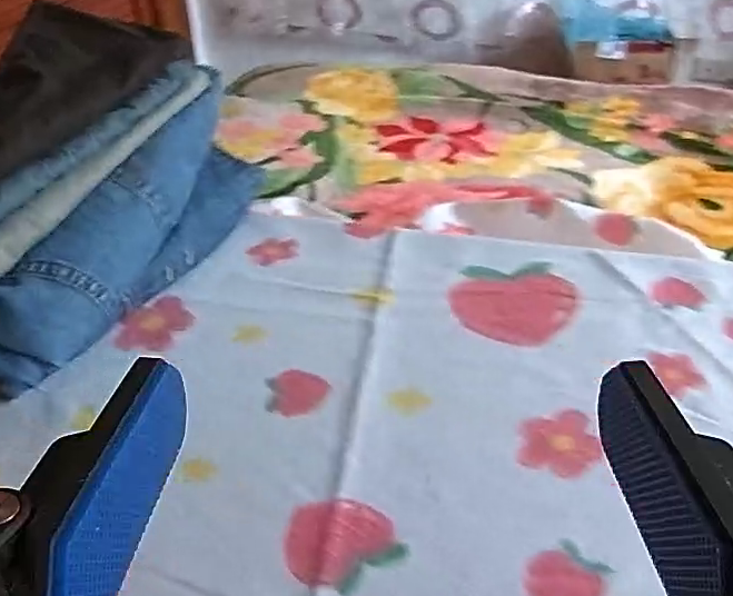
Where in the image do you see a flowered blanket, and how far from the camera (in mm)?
(620, 146), 1140 mm

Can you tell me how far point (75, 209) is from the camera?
0.407m

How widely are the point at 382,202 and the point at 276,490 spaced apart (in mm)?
729

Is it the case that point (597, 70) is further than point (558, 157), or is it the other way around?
point (597, 70)

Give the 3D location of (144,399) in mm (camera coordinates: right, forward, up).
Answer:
(-36, 108, -17)

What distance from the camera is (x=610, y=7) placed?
182.4 centimetres

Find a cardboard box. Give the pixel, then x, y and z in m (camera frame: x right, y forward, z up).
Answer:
[620,52], at (0.687, 1.687, 0.649)

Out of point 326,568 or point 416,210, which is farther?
point 416,210

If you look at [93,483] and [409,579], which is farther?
[409,579]

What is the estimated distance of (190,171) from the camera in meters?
0.513

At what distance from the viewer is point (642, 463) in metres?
0.099

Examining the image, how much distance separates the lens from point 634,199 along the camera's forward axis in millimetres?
1001

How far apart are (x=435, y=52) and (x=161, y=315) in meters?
1.858

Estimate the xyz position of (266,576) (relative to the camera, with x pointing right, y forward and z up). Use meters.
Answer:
(-0.046, 0.295, -0.128)

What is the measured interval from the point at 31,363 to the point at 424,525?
0.245 m

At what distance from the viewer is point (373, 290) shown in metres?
0.456

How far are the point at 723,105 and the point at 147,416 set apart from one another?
1450 mm

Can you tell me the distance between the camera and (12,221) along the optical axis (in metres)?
0.378

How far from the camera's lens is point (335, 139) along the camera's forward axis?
1.207m
